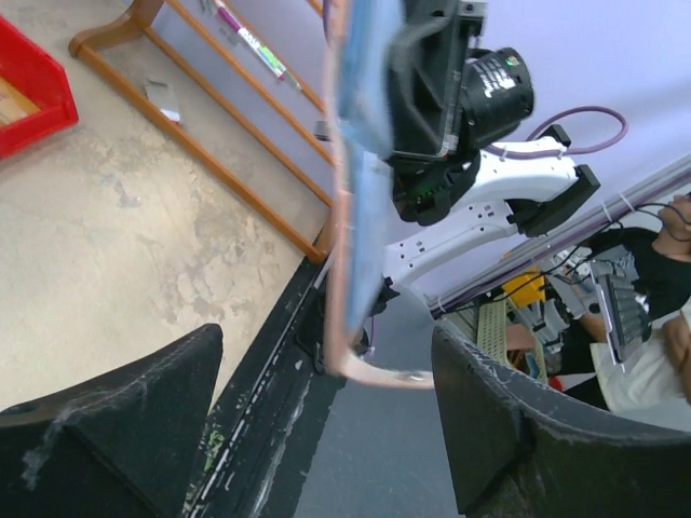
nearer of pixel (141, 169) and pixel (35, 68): Pixel (35, 68).
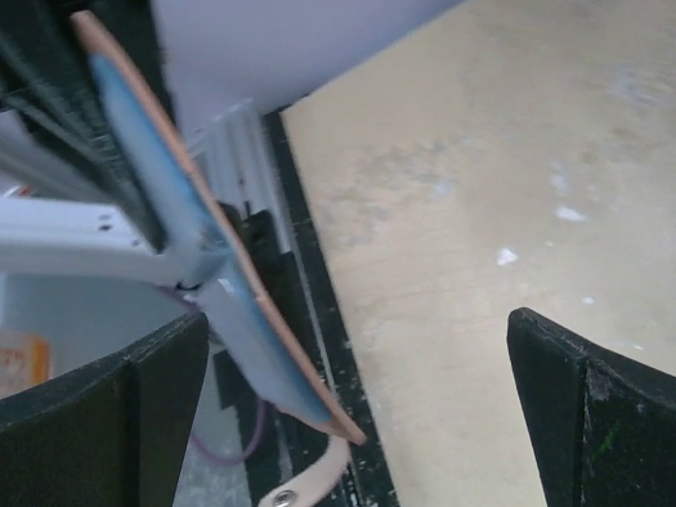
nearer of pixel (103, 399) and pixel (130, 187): Pixel (103, 399).
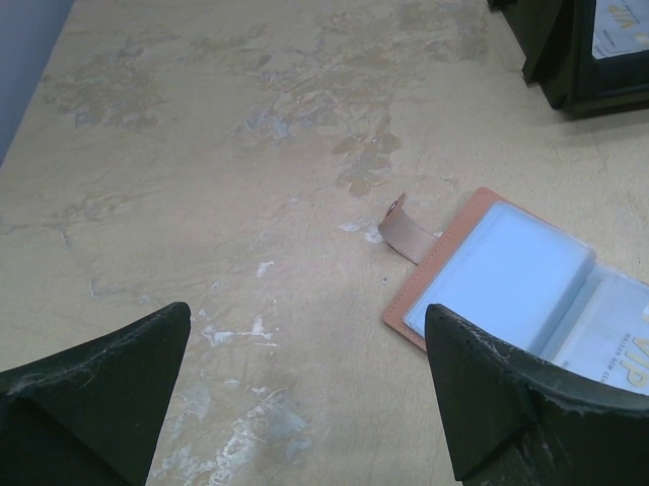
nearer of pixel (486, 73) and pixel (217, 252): Pixel (217, 252).
